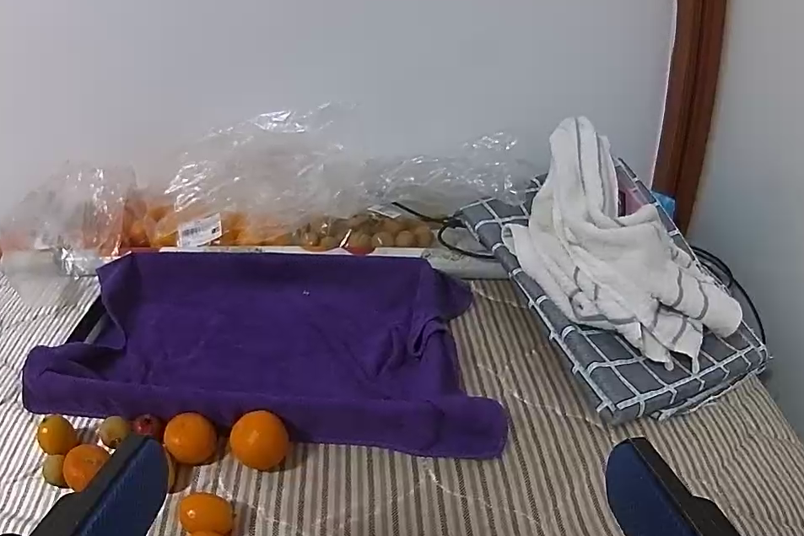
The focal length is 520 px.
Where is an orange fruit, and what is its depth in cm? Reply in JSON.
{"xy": [257, 437], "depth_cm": 33.8}
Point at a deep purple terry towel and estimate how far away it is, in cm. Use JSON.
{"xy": [342, 346], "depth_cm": 45.6}
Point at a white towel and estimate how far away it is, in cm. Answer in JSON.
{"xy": [613, 269], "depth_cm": 43.2}
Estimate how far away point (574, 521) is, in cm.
31.6
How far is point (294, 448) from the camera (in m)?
0.371
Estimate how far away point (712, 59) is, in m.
0.545
